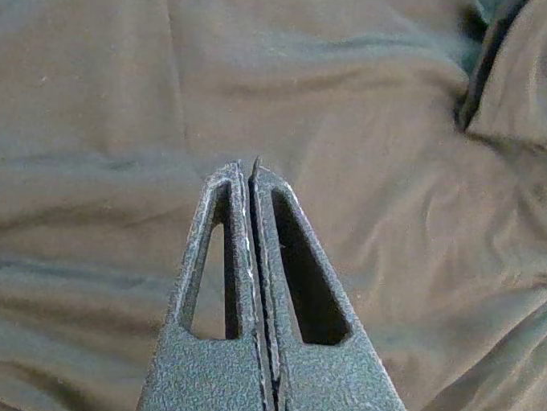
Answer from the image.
Estimate the distance that separates the point at x=386, y=128 and the cloth at x=6, y=103. Measure in cm. No need to be exact. 19 cm
what depth is the cloth at x=6, y=103 at
Measure in cm. No need to be exact. 15 cm
What's the z-distance of the point at x=283, y=383 from the camera? Measure in cm. No need to be exact. 8 cm
If I'm looking through this camera, how far away is the point at x=385, y=231? Measure in cm. No need to be exact. 28 cm
Estimate depth: the point at x=71, y=275. Measure in cm. No need to be exact. 17 cm
What's the camera depth reading for the point at x=0, y=51? Measure in cm. No need to be exact. 15 cm
